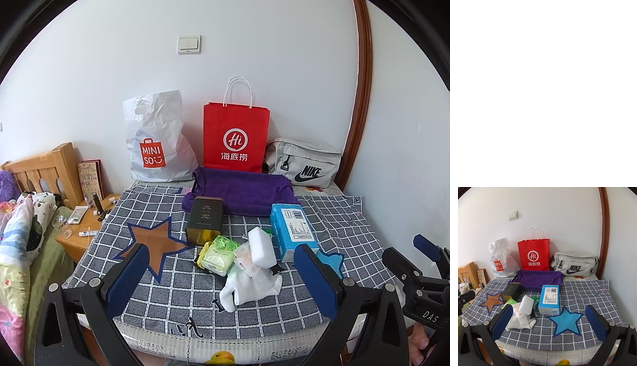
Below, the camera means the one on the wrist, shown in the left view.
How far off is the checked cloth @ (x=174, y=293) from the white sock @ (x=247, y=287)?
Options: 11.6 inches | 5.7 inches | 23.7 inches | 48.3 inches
5.7 inches
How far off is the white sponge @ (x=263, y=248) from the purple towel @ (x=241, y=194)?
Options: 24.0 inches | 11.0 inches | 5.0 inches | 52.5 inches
11.0 inches
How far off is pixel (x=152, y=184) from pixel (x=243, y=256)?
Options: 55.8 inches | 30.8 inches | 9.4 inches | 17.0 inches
17.0 inches
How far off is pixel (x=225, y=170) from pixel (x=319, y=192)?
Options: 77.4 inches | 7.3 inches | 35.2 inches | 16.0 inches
16.0 inches
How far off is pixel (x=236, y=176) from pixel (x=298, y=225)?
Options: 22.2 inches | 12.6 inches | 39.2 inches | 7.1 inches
12.6 inches
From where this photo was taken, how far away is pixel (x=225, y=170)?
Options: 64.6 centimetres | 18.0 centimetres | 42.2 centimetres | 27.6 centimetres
64.6 centimetres
